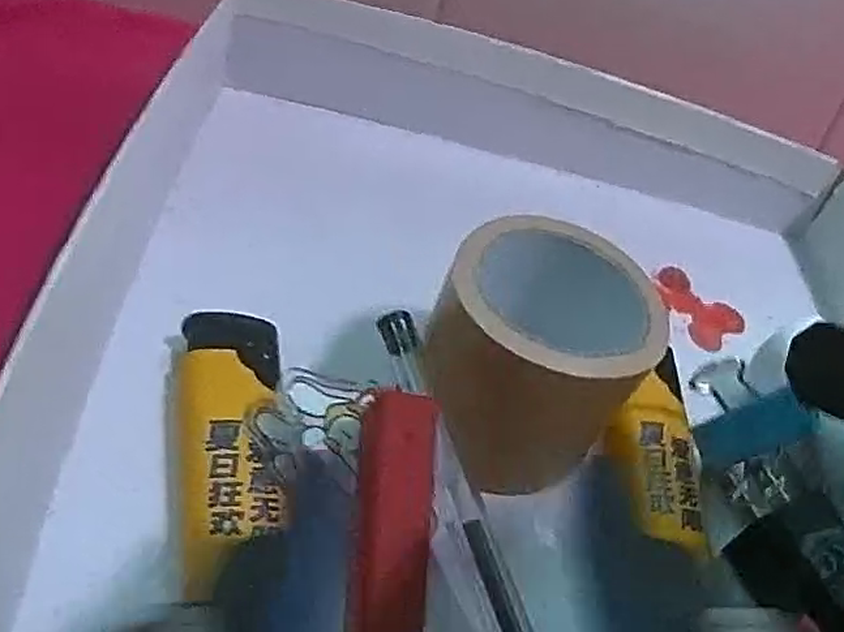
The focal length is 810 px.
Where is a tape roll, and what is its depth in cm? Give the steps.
Pixel: (582, 306)
Edge pixels: (444, 288), (610, 416)
Span in pixels = sqrt((610 - 444)**2 + (416 - 288)**2) = 210 px
Actual span ~ 4.6 cm
Depth = focal length * actual span / span in pixels = 810 * 4.6 / 210 = 17.7 cm
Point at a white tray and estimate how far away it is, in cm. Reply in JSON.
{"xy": [315, 159], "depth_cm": 26.2}
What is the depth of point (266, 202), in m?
0.240
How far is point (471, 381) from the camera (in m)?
0.168
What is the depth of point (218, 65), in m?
0.256
